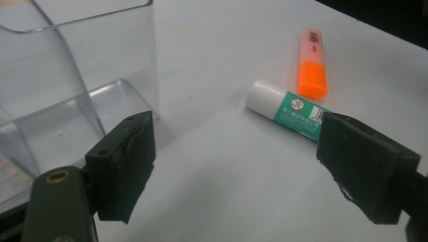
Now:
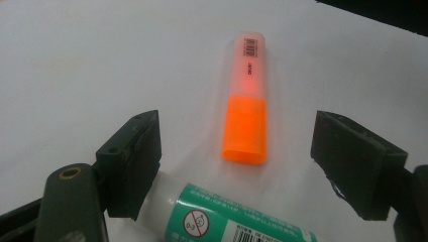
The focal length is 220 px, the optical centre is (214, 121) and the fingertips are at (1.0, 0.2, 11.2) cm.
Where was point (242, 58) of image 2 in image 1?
[309, 42]
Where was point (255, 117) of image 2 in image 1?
[319, 72]
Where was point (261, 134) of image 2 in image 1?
[324, 81]
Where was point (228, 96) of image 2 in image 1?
[300, 61]
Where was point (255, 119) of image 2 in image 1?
[320, 73]
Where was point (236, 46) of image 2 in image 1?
[303, 36]
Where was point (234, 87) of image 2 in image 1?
[305, 56]
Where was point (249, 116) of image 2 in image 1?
[315, 71]
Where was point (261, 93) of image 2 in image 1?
[322, 62]
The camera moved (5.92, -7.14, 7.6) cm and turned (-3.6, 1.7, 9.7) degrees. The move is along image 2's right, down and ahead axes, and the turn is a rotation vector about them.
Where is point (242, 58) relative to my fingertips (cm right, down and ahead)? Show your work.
Same point in image 1: (309, 42)
Lens distortion: small
Corrected for the turn = (309, 42) rotated by (3.6, -1.7, -9.7) degrees = (288, 12)
Disparity in x = 288 - 242 = 46 px
Pixels from centre = 288 - 214 = 74 px
Depth = (focal length · move right - pixels from centre · move ahead) / disparity = (220 · 5.92 - 74 · 7.6) / 46 = (1302.4 - 562.4) / 46 = 740 / 46 = 16.1 cm
Right of the camera = (x - centre x) · depth / focal length = (242 - 214) · 16.1 / 220 = 2.0 cm
Down from the camera = (y - centre y) · depth / focal length = (58 - 121) · 16.1 / 220 = -4.6 cm
Offset = (right, down, depth) - fingertips = (2.0, -4.6, 16.1) - (1.0, 0.2, 11.2) = (1.0, -4.8, 4.9) cm
If I closed now, would that point be between the fingertips? no
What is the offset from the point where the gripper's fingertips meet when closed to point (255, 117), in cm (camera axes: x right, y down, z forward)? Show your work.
Same point in image 1: (319, 72)
Lens distortion: small
Corrected for the turn = (319, 72) rotated by (3.6, -1.7, -9.7) degrees = (302, 41)
Disparity in y = 41 - 117 = -76 px
Pixels from centre = 41 - 121 = -80 px
Depth = (focal length · move down - pixels from centre · move ahead) / disparity = (220 · (-7.14) - (-80) · 7.6) / (-76) = (-1570.8 - (-608)) / (-76) = -962.8 / (-76) = 12.7 cm
Right of the camera = (x - centre x) · depth / focal length = (255 - 214) · 12.7 / 220 = 2.4 cm
Down from the camera = (y - centre y) · depth / focal length = (117 - 121) · 12.7 / 220 = -0.2 cm
Offset = (right, down, depth) - fingertips = (2.4, -0.2, 12.7) - (1.0, 0.2, 11.2) = (1.4, -0.4, 1.5) cm
If I closed now, would that point be between the fingertips? no
